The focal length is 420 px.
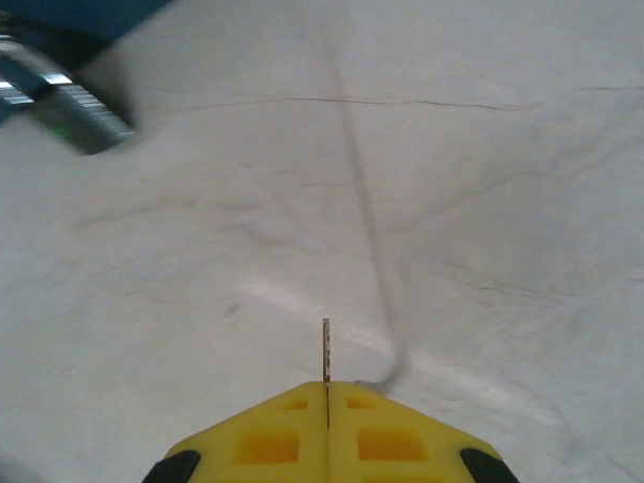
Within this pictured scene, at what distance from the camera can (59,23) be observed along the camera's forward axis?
0.465ft

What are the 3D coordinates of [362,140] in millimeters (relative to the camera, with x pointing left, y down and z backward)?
(-13, -33, -136)

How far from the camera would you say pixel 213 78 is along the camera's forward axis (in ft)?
0.502

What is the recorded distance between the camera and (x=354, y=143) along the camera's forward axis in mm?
138

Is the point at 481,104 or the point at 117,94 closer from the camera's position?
the point at 481,104

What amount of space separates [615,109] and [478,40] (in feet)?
0.135

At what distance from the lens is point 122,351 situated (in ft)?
0.648

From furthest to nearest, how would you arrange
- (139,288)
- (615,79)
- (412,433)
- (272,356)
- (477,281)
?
(139,288) → (272,356) → (477,281) → (615,79) → (412,433)

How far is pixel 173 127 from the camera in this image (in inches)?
6.44

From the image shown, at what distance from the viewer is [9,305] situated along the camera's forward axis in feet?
0.739

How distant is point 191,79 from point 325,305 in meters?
0.098

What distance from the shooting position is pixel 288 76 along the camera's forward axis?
0.142m

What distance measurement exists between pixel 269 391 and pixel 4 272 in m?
0.165

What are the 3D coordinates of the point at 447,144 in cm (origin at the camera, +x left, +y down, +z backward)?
(-3.8, -2.9, -12.7)

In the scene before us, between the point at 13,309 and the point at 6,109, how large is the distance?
4.25 inches

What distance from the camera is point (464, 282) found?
0.132 m

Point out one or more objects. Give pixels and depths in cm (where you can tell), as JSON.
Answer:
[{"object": "key", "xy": [326, 347]}, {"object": "table", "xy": [464, 151], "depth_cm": 12.6}]

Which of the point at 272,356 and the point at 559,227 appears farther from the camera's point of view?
the point at 272,356
